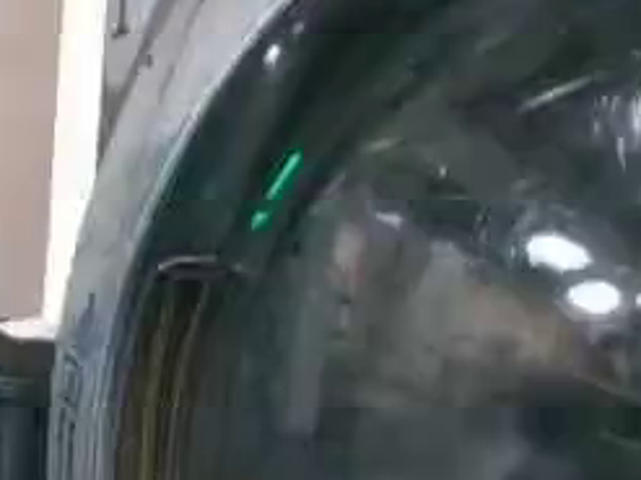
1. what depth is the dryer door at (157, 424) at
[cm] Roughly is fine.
39 cm
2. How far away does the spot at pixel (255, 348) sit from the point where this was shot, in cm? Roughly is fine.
42 cm
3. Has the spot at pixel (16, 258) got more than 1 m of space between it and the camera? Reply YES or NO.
YES
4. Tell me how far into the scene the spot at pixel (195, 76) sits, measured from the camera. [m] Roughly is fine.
0.35 m
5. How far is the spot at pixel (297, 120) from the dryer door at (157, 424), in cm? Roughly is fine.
15 cm
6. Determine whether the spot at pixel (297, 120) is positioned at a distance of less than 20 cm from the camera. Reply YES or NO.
NO
